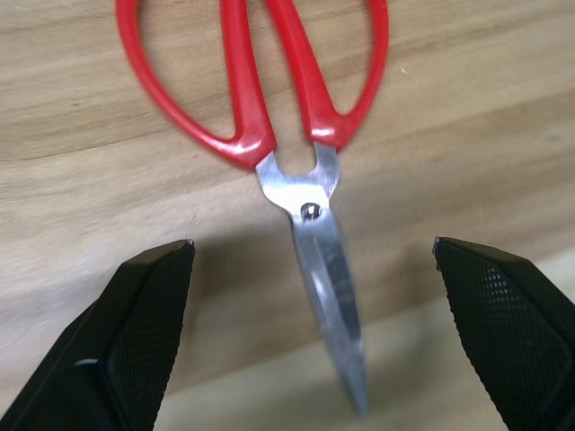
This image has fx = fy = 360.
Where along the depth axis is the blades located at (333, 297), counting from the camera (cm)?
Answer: 11.5
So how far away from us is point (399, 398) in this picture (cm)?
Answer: 11.6
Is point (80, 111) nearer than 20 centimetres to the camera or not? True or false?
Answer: True.
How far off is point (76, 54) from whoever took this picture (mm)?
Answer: 115
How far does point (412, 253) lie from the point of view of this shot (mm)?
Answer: 121
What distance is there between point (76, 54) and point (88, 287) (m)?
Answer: 0.076
